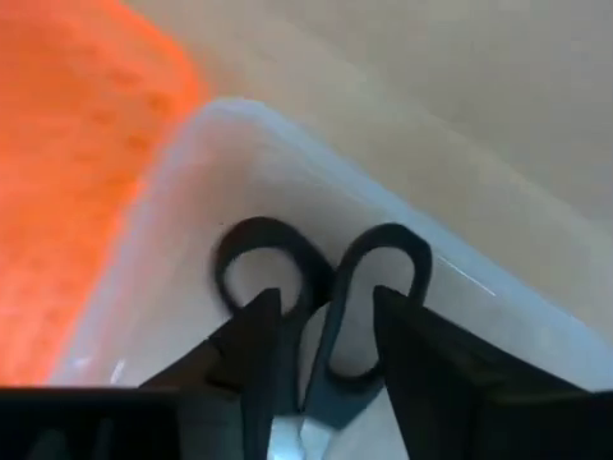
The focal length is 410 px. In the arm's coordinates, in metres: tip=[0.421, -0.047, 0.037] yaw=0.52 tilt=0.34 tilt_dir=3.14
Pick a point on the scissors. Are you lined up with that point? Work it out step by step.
Scissors: at (323, 300)
Spot straight below the gripper: (342, 276)
Gap right in the image ≈ -0.006 m
Gap up in the image ≈ -0.008 m
Image right, in the arm's axes = (cos(yaw), sin(yaw)) = (cos(0.52), sin(0.52)) = (0.868, 0.497)
Image up, in the arm's axes = (-sin(yaw), cos(yaw)) = (-0.497, 0.868)
Move = gap right × image right + gap up × image up = -0.006 × (0.868, 0.497) + (-0.008) × (-0.497, 0.868) = (-0.001, -0.010) m
Goal = tip + move = (0.421, -0.047) + (-0.001, -0.010) = (0.420, -0.057) m
Distance to move = √((-0.001)² + (-0.010)²) = 0.010 m
Lined up (within 0.02 m)? 0.010 < 0.02, so yes
